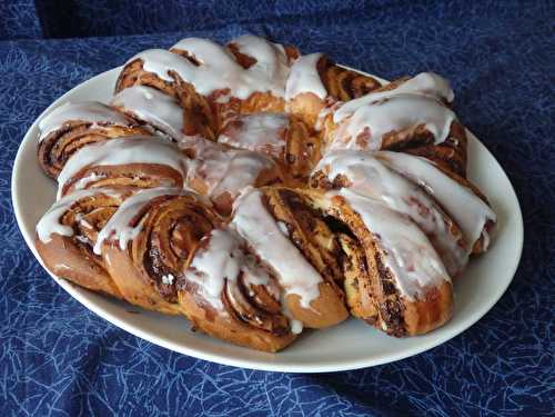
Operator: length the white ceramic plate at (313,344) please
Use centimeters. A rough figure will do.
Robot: 30cm
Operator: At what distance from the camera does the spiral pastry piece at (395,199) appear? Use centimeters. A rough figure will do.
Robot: 72cm
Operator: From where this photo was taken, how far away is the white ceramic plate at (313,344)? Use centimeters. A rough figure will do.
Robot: 72cm
